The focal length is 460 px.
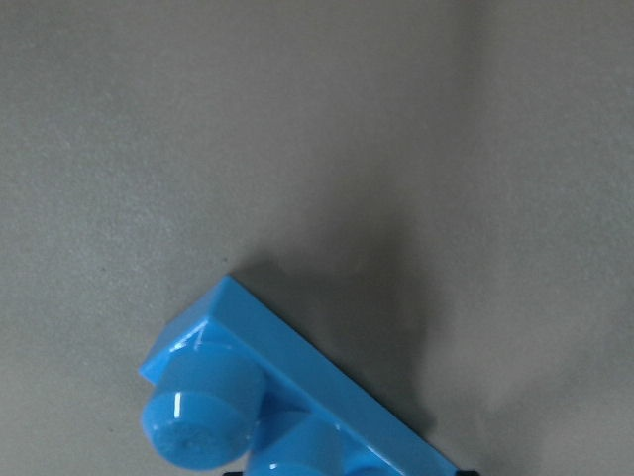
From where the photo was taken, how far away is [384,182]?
0.114 metres

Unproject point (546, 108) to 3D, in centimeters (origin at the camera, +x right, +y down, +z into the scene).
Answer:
(5.2, -3.0, 10.5)

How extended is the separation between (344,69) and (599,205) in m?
0.073

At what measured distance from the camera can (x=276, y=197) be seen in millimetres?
118

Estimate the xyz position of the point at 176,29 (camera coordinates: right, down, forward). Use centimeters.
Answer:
(-3.1, -4.6, 10.1)

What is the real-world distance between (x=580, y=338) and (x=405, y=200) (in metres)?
0.072

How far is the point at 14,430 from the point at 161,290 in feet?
0.328

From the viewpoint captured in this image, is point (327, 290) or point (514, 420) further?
point (514, 420)

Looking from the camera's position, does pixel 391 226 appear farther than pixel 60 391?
No

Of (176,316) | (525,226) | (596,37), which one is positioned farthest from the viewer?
(176,316)

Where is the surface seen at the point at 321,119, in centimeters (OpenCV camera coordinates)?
(0.1, -2.8, 10.8)

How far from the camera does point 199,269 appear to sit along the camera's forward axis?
0.432 ft

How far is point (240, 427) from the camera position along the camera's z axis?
112 mm

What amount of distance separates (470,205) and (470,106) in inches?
0.97

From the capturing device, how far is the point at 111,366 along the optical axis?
157 millimetres

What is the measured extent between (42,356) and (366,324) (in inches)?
4.36

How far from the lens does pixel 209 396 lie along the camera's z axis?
11.0 cm

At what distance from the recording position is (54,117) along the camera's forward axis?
114mm

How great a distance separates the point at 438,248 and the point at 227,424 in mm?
69

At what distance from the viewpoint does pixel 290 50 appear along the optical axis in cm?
10.1

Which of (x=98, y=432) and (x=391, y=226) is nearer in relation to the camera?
(x=391, y=226)

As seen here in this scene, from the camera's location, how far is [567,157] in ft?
0.363

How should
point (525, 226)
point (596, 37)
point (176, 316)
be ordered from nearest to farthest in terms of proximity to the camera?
point (596, 37) → point (525, 226) → point (176, 316)
